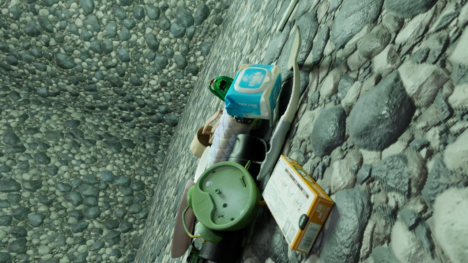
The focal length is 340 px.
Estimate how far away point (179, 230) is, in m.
0.815
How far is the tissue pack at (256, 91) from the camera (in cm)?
67.8
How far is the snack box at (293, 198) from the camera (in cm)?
46.5
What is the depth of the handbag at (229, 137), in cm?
78.1
